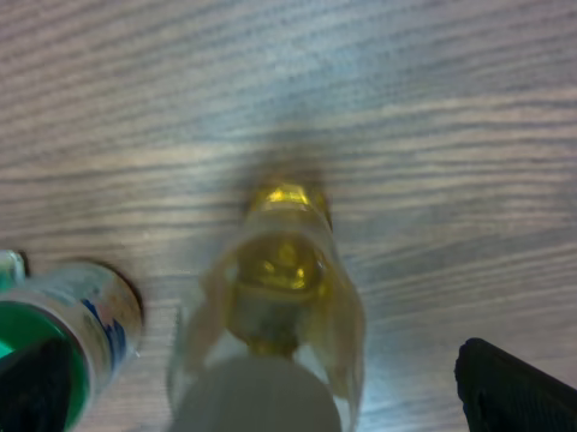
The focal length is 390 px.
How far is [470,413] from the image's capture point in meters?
0.092

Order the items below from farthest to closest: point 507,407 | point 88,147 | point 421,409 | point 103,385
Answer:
point 421,409, point 88,147, point 103,385, point 507,407

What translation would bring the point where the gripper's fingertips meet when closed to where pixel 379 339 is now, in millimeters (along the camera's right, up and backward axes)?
(54, -33, -122)

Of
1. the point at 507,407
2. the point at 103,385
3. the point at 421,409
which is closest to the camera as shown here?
the point at 507,407

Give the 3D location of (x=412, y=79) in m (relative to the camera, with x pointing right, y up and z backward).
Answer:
(0.060, 0.067, -0.192)

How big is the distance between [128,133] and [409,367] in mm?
199

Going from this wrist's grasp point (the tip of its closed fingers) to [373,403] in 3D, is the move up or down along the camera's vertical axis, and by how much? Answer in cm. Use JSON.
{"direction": "down", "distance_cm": 7.3}

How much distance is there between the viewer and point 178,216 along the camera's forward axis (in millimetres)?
207

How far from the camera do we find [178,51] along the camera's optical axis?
192mm

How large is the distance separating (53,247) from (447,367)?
0.230 metres

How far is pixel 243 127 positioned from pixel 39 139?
111 millimetres

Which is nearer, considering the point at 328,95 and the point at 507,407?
the point at 507,407

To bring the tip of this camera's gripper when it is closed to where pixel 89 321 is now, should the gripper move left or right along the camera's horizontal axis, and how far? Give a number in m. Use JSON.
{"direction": "left", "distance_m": 0.085}

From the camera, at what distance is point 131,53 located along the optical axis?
7.58 inches

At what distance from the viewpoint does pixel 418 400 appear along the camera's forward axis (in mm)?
223

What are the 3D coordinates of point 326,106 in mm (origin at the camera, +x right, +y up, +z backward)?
(19, 55, -195)

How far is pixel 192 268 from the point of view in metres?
0.212

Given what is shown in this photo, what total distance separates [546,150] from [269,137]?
137mm

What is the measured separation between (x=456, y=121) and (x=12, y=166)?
234 millimetres

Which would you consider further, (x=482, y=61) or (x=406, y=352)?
(x=406, y=352)

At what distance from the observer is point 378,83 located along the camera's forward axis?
0.631 feet

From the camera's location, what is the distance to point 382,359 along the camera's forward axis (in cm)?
21.9

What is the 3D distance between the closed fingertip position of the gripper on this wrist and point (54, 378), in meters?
0.050

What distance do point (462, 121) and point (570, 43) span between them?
5.9cm

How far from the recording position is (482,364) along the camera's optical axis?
8.6 cm

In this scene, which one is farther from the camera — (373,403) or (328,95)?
(373,403)

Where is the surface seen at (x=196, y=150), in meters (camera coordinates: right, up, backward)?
(-0.048, 0.034, -0.201)
